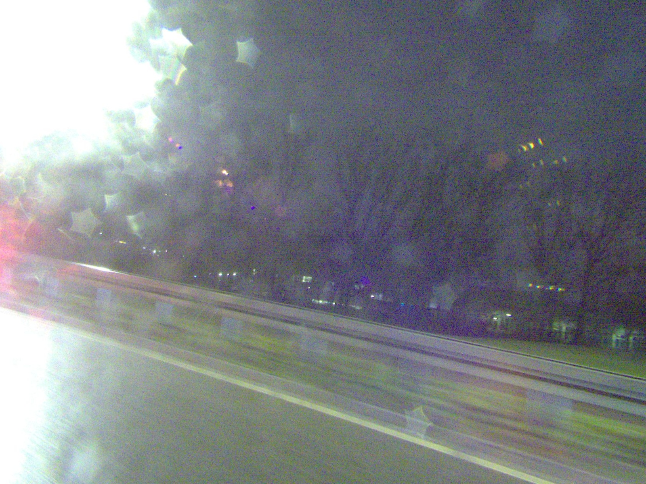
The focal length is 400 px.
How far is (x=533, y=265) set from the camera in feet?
158

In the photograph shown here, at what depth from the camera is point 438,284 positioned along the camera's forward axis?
4691 cm

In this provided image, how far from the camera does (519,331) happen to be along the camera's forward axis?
55.6m

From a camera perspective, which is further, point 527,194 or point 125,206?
point 527,194

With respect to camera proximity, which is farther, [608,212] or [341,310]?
[608,212]

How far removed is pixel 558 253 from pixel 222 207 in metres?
38.1

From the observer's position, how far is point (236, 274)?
5083 centimetres

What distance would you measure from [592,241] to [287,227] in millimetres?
53519

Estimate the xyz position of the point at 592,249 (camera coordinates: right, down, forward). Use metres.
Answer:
(45.05, 1.23, 69.18)

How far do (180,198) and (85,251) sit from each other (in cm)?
1581

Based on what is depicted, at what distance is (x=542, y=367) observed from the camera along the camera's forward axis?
852cm

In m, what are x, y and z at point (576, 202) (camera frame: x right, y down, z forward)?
(37.97, -5.71, 62.01)

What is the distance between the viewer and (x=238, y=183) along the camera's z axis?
6169cm

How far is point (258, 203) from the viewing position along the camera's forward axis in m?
55.5

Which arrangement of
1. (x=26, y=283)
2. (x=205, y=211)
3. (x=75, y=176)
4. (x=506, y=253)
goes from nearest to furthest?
(x=26, y=283) → (x=75, y=176) → (x=205, y=211) → (x=506, y=253)

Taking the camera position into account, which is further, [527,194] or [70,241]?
[527,194]

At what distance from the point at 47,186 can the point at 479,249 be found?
43228mm

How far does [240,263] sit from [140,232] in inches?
596

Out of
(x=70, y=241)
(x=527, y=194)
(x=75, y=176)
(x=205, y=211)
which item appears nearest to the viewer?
(x=70, y=241)

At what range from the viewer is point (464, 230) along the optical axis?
139ft

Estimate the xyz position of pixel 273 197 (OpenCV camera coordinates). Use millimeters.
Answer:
(-7491, -6422, 60278)

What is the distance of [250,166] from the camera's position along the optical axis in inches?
2838

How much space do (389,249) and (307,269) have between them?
1388 cm
